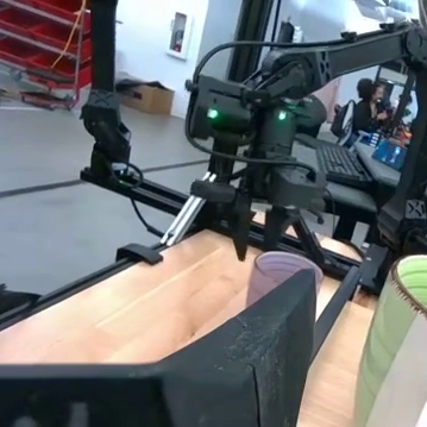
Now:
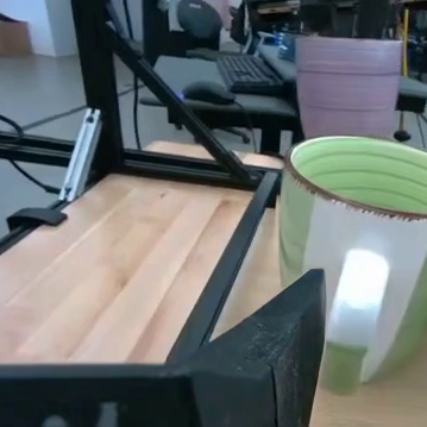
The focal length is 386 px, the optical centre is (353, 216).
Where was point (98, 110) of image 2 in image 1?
[215, 174]
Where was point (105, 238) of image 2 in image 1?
[187, 286]
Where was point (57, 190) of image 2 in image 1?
[159, 233]
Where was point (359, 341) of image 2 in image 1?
out of view
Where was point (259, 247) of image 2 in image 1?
[331, 336]
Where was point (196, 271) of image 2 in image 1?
hidden
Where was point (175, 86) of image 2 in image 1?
hidden
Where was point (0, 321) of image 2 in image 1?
[87, 340]
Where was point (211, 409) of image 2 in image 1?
on the gripper
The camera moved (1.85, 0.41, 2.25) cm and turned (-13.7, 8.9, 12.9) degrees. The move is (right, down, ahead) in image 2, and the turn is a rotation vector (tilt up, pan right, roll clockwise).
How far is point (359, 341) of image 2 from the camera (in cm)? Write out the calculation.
In image 1: out of view, so can't triangulate
Depth by eye ~ 11.7 cm
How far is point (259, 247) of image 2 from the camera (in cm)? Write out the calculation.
In image 1: (331, 336)
Lens distortion: small
Corrected for the turn = (331, 336) rotated by (13.7, -8.9, -12.9) degrees = (289, 250)
Disparity in x = 289 - 259 = 30 px
Pixels from centre = 289 - 353 = -64 px
Depth = (focal length * move right - pixels from centre * move ahead) / disparity = (386 * 1.85 - (-64) * 2.25) / 30 = (714.1 - (-144)) / 30 = 858.1 / 30 = 28.6 cm
